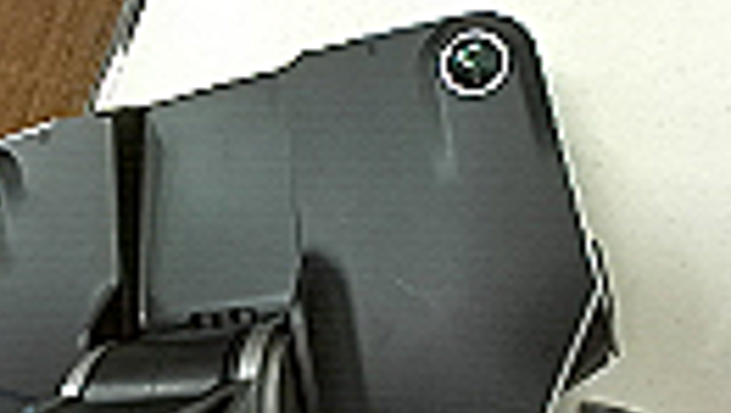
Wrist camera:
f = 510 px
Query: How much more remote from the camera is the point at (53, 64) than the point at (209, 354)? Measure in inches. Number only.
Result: 18.7
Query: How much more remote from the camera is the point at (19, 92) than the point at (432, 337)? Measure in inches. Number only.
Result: 18.2
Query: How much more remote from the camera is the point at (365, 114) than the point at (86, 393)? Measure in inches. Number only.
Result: 2.7
